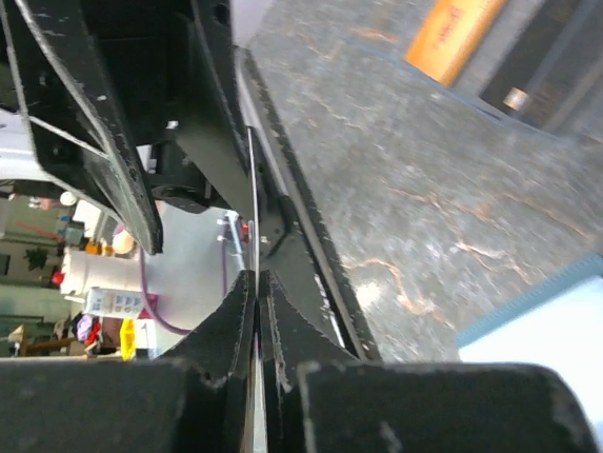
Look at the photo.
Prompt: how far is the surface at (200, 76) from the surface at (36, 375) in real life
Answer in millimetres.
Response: Approximately 157 millimetres.

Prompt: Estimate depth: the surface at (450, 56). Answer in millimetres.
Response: Estimated at 358 millimetres.

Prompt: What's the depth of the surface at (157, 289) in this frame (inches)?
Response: I'd estimate 34.3 inches.

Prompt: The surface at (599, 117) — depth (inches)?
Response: The surface at (599, 117) sits about 10.5 inches away.

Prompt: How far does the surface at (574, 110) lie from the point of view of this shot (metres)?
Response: 0.280 metres.

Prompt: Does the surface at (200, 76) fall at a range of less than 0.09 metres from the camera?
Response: Nope

